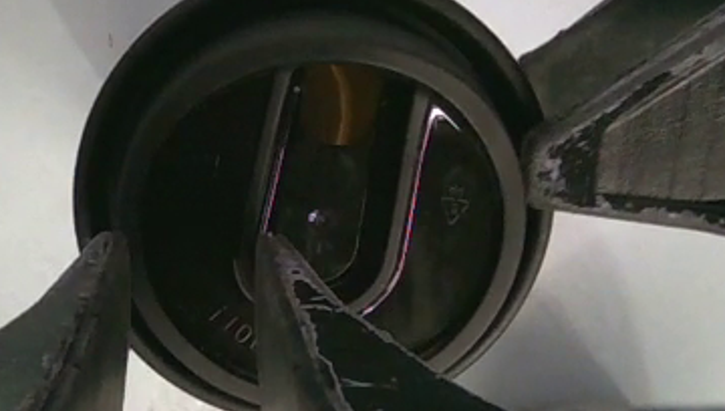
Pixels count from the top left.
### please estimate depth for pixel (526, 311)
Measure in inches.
12.3

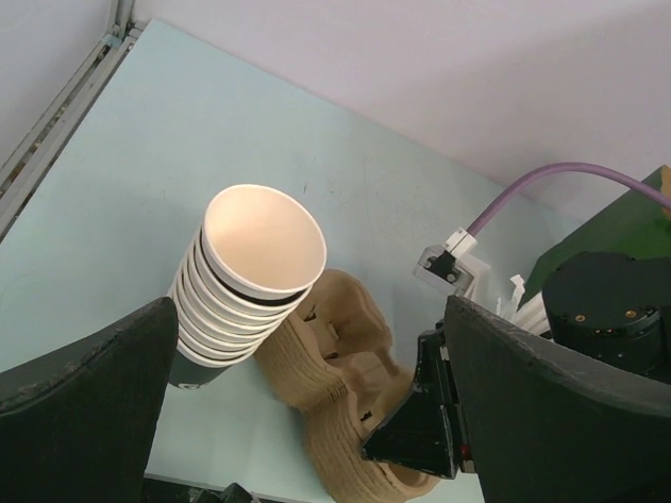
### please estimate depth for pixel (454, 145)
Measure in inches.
38.0

